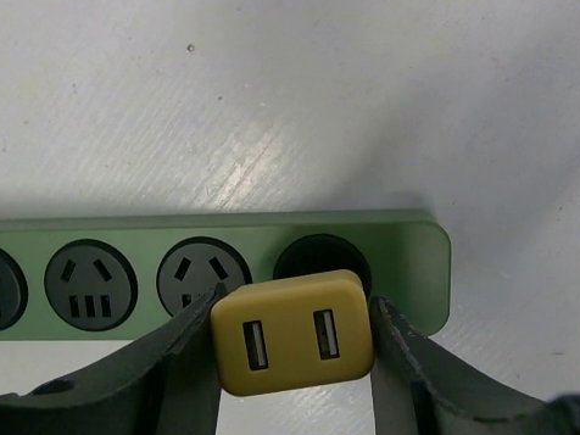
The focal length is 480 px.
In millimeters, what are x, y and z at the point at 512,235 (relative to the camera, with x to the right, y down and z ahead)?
(93, 8, 193)

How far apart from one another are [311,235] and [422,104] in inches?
2.80

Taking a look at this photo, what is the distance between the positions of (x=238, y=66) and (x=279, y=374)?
0.129 metres

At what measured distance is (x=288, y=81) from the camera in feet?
0.641

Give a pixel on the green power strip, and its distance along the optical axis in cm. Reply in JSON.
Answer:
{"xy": [115, 278], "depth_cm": 18.0}

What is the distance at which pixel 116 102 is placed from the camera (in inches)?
8.05

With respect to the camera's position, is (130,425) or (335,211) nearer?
(130,425)

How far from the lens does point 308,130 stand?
0.197 meters

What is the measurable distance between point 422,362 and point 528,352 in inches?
5.48

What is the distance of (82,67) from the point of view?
0.670ft

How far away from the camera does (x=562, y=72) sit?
18.3 cm

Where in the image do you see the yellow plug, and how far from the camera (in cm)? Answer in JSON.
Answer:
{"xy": [291, 339], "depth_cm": 11.6}

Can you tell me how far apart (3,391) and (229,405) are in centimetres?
10.9

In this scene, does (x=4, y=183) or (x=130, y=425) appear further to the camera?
(x=4, y=183)

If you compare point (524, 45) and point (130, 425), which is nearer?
point (130, 425)

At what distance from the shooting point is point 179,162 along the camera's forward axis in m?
0.205

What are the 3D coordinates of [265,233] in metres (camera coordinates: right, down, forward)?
(-0.009, 0.006, 0.175)

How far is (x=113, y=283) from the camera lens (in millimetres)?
180

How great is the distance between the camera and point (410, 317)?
0.565 ft
